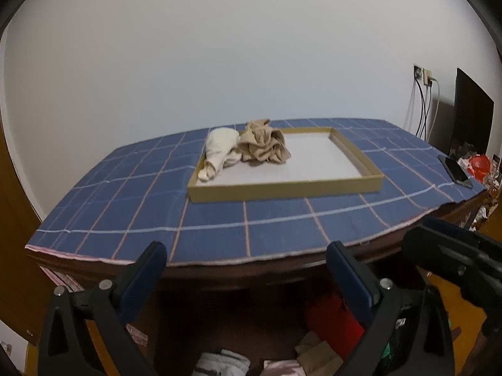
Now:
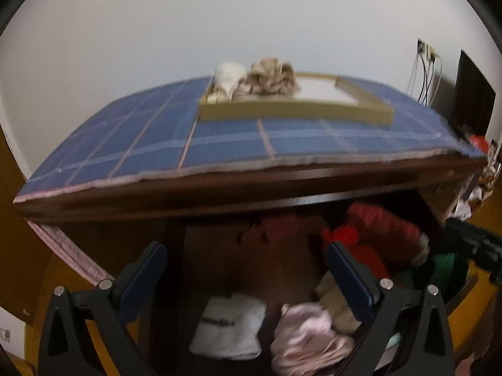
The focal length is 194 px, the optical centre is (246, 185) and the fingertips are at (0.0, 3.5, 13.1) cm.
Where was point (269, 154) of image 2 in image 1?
[246, 252]
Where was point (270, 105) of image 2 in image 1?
[255, 188]
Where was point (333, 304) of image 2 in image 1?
[307, 363]
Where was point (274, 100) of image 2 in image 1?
[259, 181]
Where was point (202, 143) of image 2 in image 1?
[192, 229]
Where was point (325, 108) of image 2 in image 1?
[309, 186]
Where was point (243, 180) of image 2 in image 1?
[223, 273]
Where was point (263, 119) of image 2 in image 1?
[248, 202]
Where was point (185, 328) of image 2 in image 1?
[181, 374]
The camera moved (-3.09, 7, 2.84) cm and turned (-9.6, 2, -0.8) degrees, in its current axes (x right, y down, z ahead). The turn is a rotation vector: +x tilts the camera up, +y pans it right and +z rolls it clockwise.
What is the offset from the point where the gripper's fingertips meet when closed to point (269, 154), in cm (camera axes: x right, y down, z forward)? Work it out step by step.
In image 1: (246, 252)
Lens distortion: small
With the camera's turn undone = (246, 252) rotated by (9.6, -2, 0.8) degrees = (239, 217)
Parallax in y = 217 − 154 = 63 px
Pixels from centre = 217 − 185 = 32 px
Depth = (focal length × move down − pixels from centre × move ahead) / parallax = (194 × 7 − 32 × 2.84) / 63 = (1358 − 90.88) / 63 = 1267.12 / 63 = 20.1 cm
Right of the camera = (x − centre x) × depth / focal length = (269 − 246) × 20.1 / 194 = 2.4 cm
Down from the camera = (y − centre y) × depth / focal length = (154 − 185) × 20.1 / 194 = -3.2 cm
Offset = (right, down, depth) − fingertips = (2.4, -3.2, 20.1) − (0.0, 3.5, 13.1) = (2.4, -6.7, 7.0) cm
Between the fingers? no
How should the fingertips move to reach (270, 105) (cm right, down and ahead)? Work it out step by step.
In image 1: (255, 188)
Lens distortion: too large to triangulate
Depth by eye ≈ 27.1 cm
Right of the camera ≈ 3.5 cm
Down from the camera ≈ -12.0 cm
Offset = (right, down, depth) − fingertips = (3.5, -12.0, 27.1) − (0.0, 3.5, 13.1) = (3.5, -15.5, 14.0) cm
Between the fingers? no
